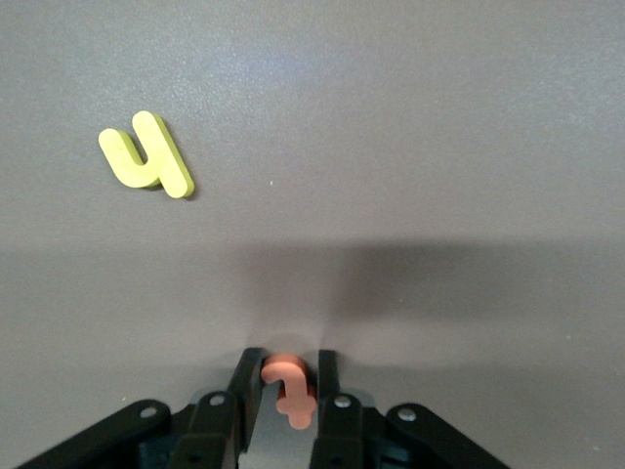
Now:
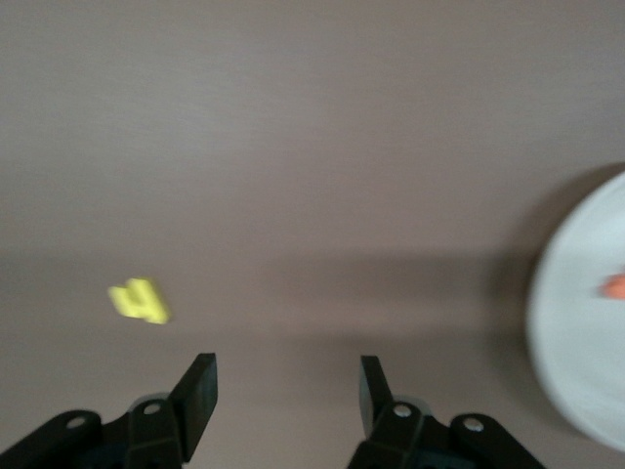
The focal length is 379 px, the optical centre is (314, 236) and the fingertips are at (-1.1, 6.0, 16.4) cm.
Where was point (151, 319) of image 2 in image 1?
[173, 190]
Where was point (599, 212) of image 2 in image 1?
out of view
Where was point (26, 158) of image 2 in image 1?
out of view
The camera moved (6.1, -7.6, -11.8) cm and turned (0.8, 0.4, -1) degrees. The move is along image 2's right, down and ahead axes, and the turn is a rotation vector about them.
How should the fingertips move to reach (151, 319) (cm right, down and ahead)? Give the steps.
Match in image 1: (173, 190)
Lens distortion: small
Without the rotation = (173, 190) rotated by (-0.8, -0.4, 1) degrees = (171, 193)
Parallax in y = 193 − 319 = -126 px
Pixels from centre = 193 − 236 = -43 px
Depth = (focal length × move down − pixels from centre × move ahead) ÷ parallax = (379 × (-7.6) − (-43) × (-11.8)) ÷ (-126) = (-2880.4 − 507.4) ÷ (-126) = -3387.8 ÷ (-126) = 26.9 cm
Right of the camera = (x − centre x) × depth ÷ focal length = (151 − 314) × 26.9 ÷ 379 = -11.6 cm
Down from the camera = (y − centre y) × depth ÷ focal length = (319 − 236) × 26.9 ÷ 379 = 5.9 cm
Offset = (right, down, depth) − fingertips = (-11.6, 5.9, 26.9) − (-1.1, 6.0, 16.4) = (-10.5, -0.1, 10.5) cm
Between the fingers? no
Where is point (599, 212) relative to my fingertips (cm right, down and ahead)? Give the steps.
Match in image 1: out of view, so can't triangulate
Depth by eye ≈ 24.2 cm
Right of the camera ≈ 18.4 cm
Down from the camera ≈ -1.5 cm
Offset = (right, down, depth) − fingertips = (18.4, -1.5, 24.2) − (-1.1, 6.0, 16.4) = (19.5, -7.5, 7.8) cm
Between the fingers? no
